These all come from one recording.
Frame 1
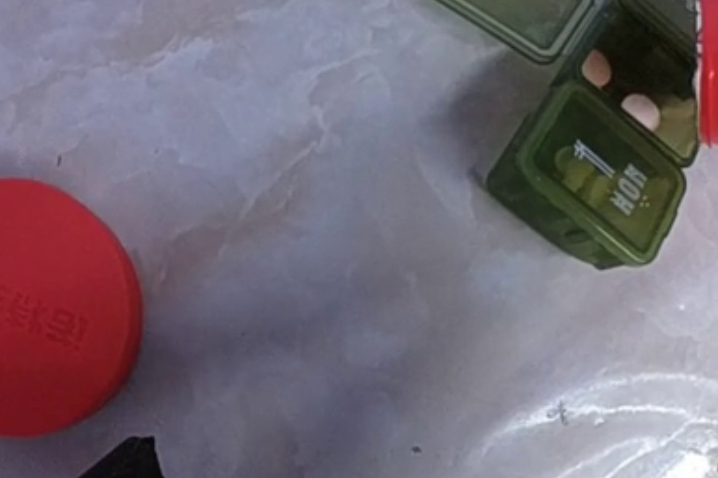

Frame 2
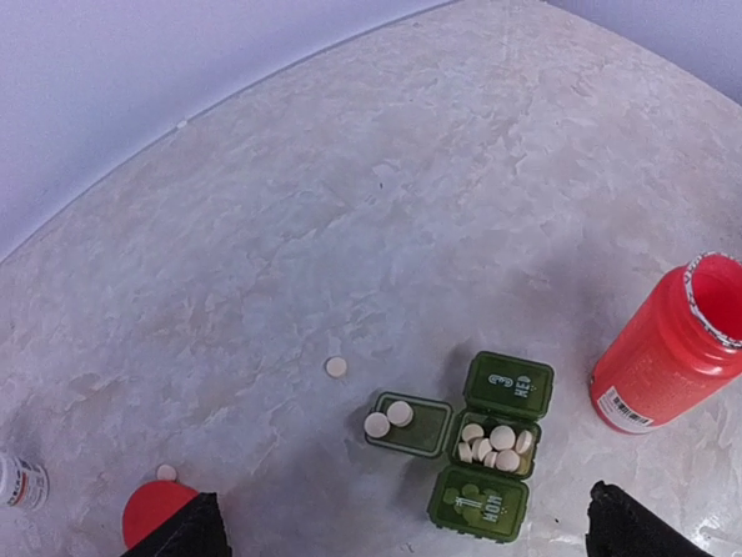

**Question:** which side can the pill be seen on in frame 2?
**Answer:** right

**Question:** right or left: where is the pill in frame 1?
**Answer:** right

